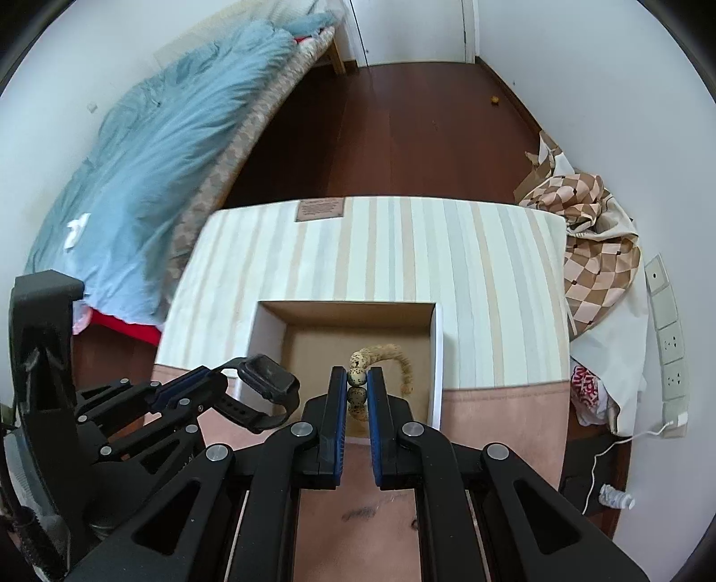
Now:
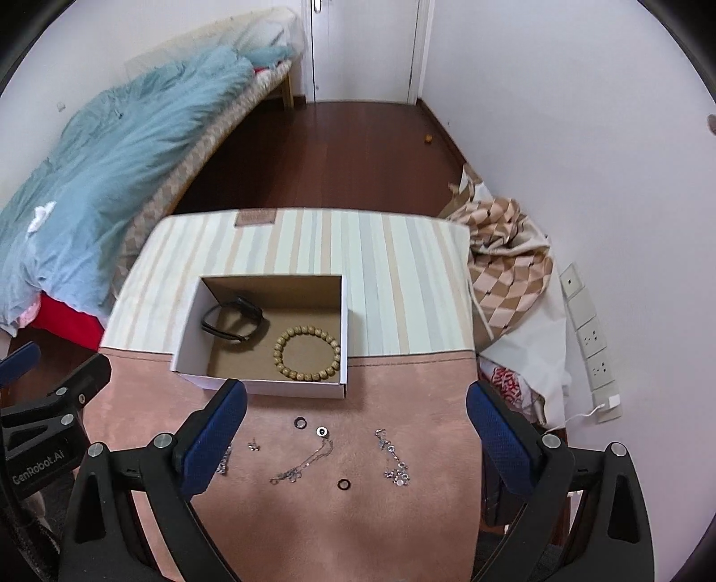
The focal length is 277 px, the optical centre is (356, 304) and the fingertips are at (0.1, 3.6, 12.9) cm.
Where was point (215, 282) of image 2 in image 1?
[277, 305]
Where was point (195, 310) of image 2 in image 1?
[257, 331]
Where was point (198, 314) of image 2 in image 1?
[261, 335]
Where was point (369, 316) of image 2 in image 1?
[462, 339]
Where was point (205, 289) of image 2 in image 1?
[267, 311]
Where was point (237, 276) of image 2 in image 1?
[304, 300]
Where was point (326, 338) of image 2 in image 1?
[408, 363]
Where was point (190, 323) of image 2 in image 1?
[253, 345]
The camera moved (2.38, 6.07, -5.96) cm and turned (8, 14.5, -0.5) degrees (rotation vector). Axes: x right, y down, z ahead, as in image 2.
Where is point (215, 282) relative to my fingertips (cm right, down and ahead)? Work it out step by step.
In image 1: (277, 305)
Lens distortion: small
Without the rotation = (277, 305) rotated by (-8, -14.5, 0.5) degrees = (192, 345)
Disparity in y = 345 - 282 = 63 px
Pixels from centre = 345 - 304 = 41 px
Depth = (focal length * move down - pixels from centre * move ahead) / disparity = (277 * 6.07 - 41 * (-5.96)) / 63 = (1681.39 - (-244.36)) / 63 = 1925.75 / 63 = 30.6 cm
Right of the camera ~ -17.3 cm
Down from the camera ~ -2.6 cm
Offset = (right, down, depth) - fingertips = (-17.3, -2.6, 30.6) - (0.1, 3.6, 12.9) = (-17.4, -6.2, 17.7) cm
Between the fingers? no
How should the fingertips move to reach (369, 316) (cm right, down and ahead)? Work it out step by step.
In image 1: (462, 339)
Lens distortion: small
Without the rotation = (462, 339) rotated by (-8, -14.5, 0.5) degrees = (388, 377)
Disparity in y = 377 - 316 = 61 px
Pixels from centre = 377 - 304 = 73 px
Depth = (focal length * move down - pixels from centre * move ahead) / disparity = (277 * 6.07 - 73 * (-5.96)) / 61 = (1681.39 - (-435.08)) / 61 = 2116.47 / 61 = 34.7 cm
Right of the camera = (x - centre x) * depth / focal length = (369 - 356) * 34.7 / 277 = 1.6 cm
Down from the camera = (y - centre y) * depth / focal length = (316 - 304) * 34.7 / 277 = 1.5 cm
Offset = (right, down, depth) - fingertips = (1.6, 1.5, 34.7) - (0.1, 3.6, 12.9) = (1.5, -2.1, 21.8) cm
Between the fingers? no
